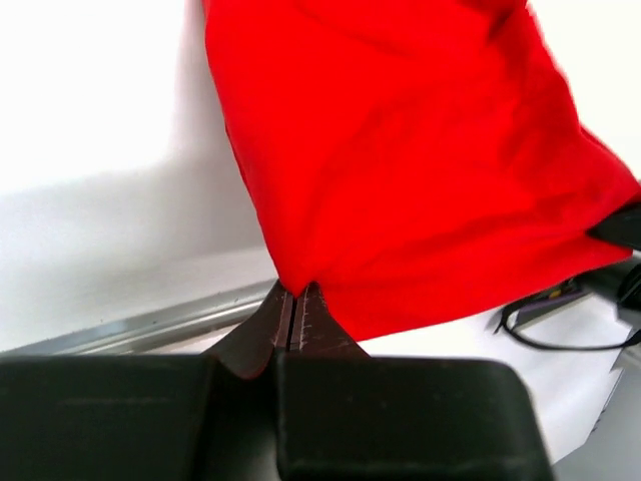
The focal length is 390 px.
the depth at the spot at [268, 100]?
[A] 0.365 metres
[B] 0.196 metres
B
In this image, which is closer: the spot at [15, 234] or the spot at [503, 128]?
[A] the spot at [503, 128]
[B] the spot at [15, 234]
B
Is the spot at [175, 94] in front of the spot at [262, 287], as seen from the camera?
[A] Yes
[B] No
A
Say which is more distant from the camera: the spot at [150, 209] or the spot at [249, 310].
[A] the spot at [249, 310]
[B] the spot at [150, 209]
A
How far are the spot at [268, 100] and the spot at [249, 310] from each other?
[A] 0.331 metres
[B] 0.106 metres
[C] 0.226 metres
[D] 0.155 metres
D
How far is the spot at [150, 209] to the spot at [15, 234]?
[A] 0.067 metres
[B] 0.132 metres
A
